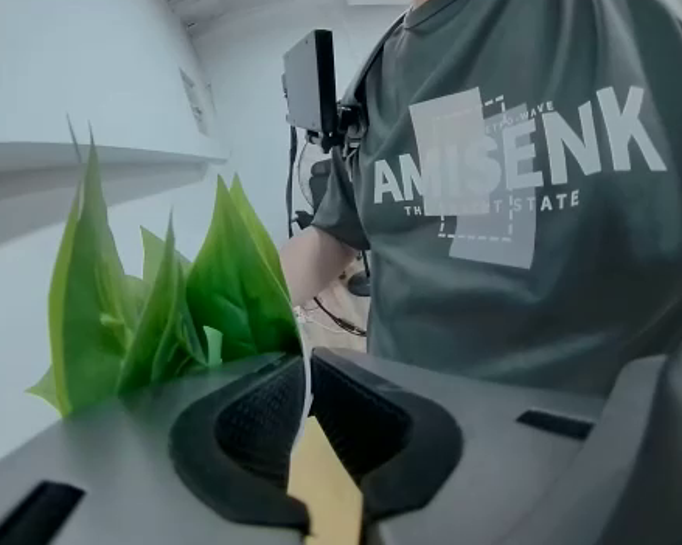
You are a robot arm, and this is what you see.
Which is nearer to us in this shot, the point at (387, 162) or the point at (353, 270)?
The point at (387, 162).
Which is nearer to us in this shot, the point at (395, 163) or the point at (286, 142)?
The point at (395, 163).
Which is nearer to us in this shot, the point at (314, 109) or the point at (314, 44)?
The point at (314, 44).
